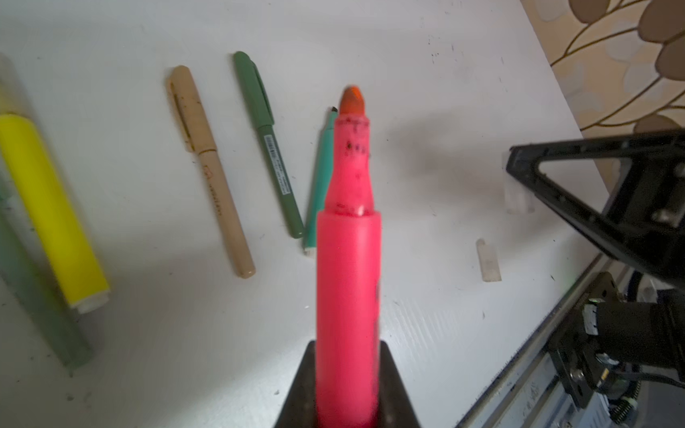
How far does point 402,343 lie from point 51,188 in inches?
9.25

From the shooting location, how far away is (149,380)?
144mm

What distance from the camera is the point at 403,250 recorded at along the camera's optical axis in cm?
23.6

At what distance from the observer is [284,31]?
9.10 inches

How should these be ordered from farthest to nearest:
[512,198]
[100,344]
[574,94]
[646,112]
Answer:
[574,94] → [646,112] → [512,198] → [100,344]

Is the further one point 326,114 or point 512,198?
point 326,114

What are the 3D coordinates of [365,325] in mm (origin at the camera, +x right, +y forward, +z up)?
(5, 62, -24)

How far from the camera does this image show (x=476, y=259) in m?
0.275

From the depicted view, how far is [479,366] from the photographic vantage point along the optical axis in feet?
0.809

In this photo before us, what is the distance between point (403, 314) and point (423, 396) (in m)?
0.059

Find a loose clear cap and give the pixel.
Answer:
[488,260]

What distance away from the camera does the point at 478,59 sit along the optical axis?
1.216 feet

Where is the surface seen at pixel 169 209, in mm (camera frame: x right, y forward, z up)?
(-104, 164, 3)

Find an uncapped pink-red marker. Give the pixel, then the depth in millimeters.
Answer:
(348,231), 61 millimeters

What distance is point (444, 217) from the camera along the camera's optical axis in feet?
0.878

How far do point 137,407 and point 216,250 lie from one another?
0.080 metres

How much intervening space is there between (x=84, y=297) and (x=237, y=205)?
84 millimetres

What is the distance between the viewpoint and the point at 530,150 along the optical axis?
0.165m

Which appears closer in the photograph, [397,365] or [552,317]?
[397,365]
